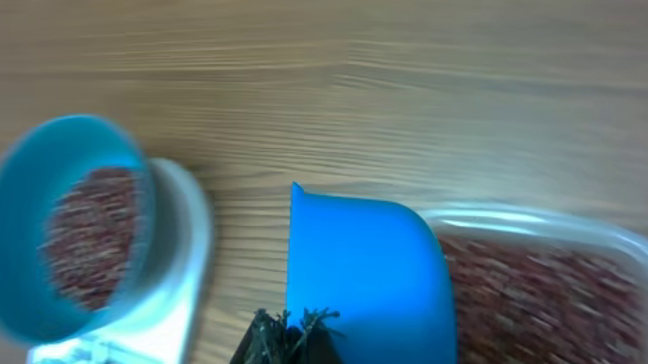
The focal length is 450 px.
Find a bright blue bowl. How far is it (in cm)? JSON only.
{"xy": [75, 144], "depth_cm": 37.3}
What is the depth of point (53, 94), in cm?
51.5
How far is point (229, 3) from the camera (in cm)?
45.6
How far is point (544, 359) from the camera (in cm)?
25.7
